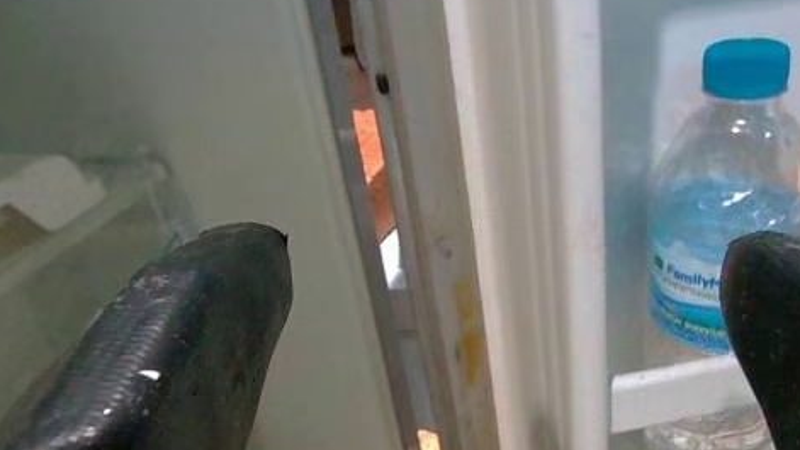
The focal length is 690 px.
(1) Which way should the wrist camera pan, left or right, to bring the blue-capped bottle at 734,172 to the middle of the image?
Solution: Right
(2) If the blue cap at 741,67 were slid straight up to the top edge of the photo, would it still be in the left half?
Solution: No
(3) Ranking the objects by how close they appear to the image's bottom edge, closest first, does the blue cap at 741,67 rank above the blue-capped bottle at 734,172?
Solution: No
